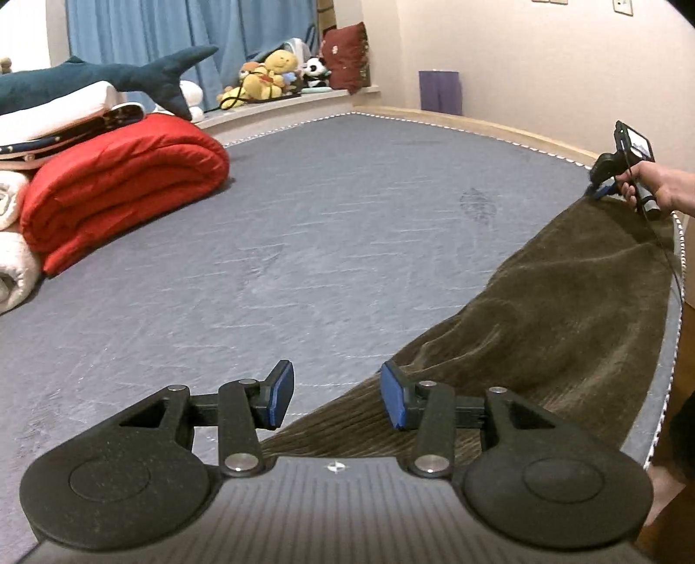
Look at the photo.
Prompt: Which lies at a shorter distance from the camera: pixel [482, 65] or pixel [120, 116]?
Response: pixel [120, 116]

Prompt: Which lies at a shorter distance from the camera: pixel [315, 304] or pixel [334, 106]?
Response: pixel [315, 304]

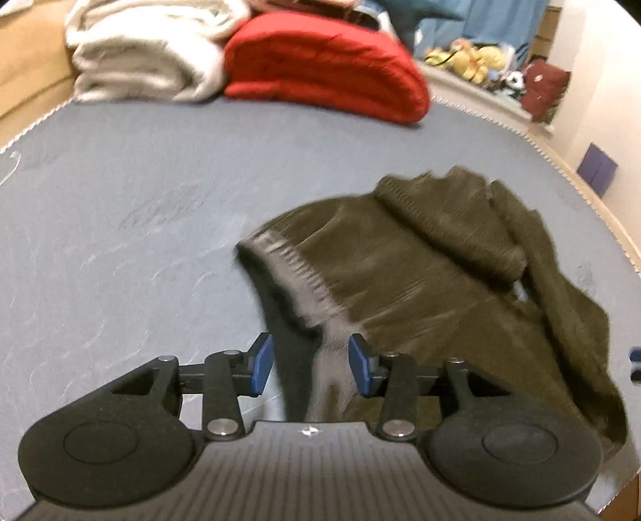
Prompt: Which lies at a shorter distance from the camera: pixel [148, 352] or pixel [558, 165]?
Response: pixel [148, 352]

Prompt: Which lies at a shorter distance from the camera: pixel [70, 350] or pixel [457, 223]?
Response: pixel [70, 350]

